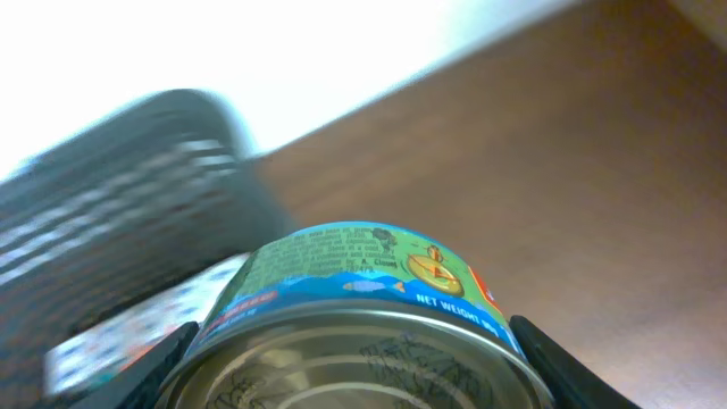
closest to lens, the spot at (233, 372) or the spot at (613, 290): spot at (233, 372)
camera-to-spot at (619, 39) distance (cm): 49
the spot at (688, 135) distance to camera (cm): 43
Distance (the spot at (619, 39), the spot at (233, 372)) (cm): 62
